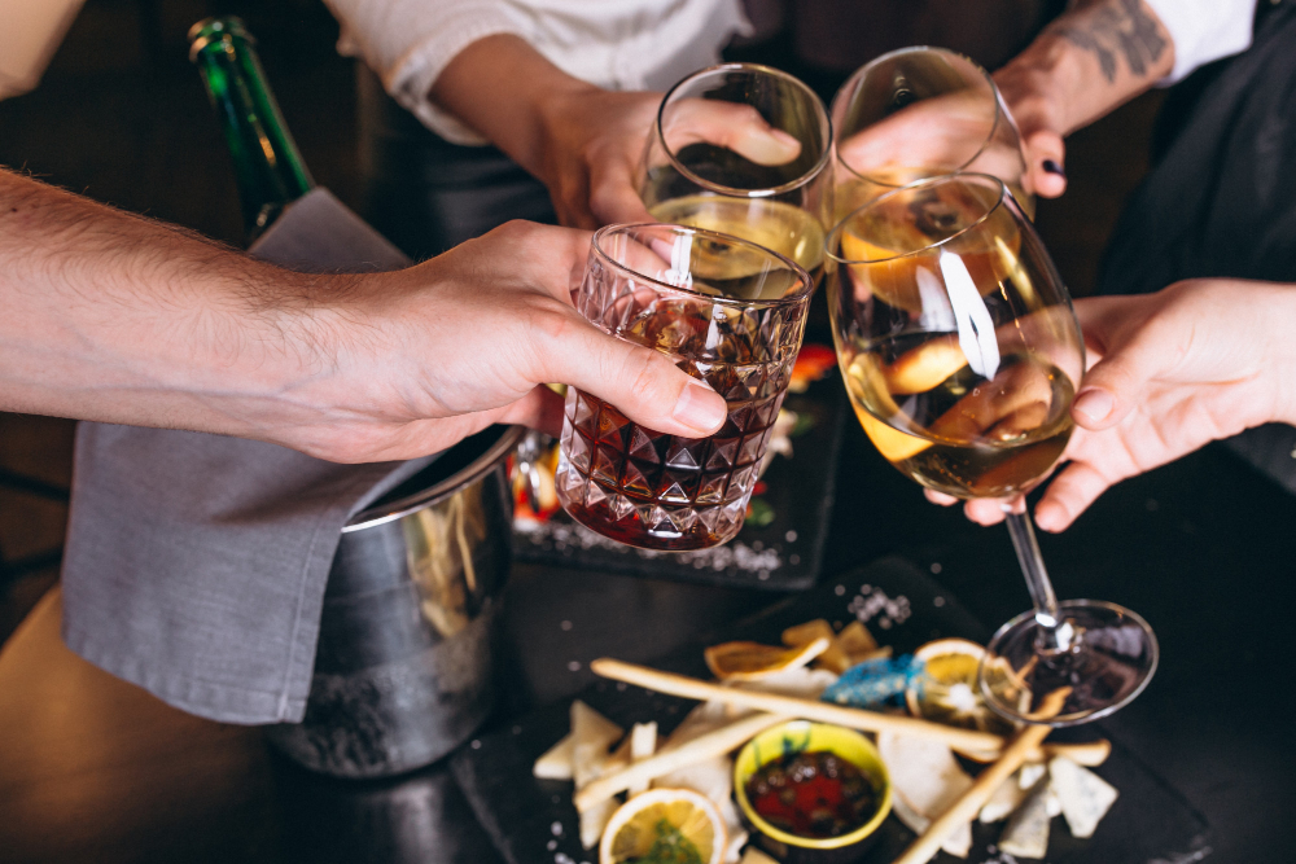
> Teleop here, how wide is the wine glass near <981, 411> so I can set the jaws? Report lengths in metres. Answer in a sentence.
The breadth of the wine glass near <981, 411> is about 0.081 meters.
> Which is nearer in depth, the metal ice bucket near <410, 621> or the green glass bottle near <249, 121>? Answer in a sentence.
In the comparison between the metal ice bucket near <410, 621> and the green glass bottle near <249, 121>, the closer to the camera is the metal ice bucket.
> Need the wine glass near <981, 411>'s length. Report lengths in metres. Answer in a sentence.
Judging from the image, the wine glass near <981, 411> is about 0.207 meters long.
> Say which is more distant from the camera: the black slate platter near <757, 542> or the breadstick near <796, 705>. Answer in a sentence.
Between the black slate platter near <757, 542> and the breadstick near <796, 705>, the greater distance from the camera belongs to the black slate platter.
> depth from camera for the wine glass near <981, 411>
Report lengths in metres. Answer in a sentence.
From the viewpoint of this photo, the wine glass near <981, 411> is 0.477 meters away.
> How wide do my fingers need to spread to hold the breadstick near <796, 705>? Report lengths in metres. Answer in a sentence.
To fit around the breadstick near <796, 705>, the fingers should spread 0.008 meters.
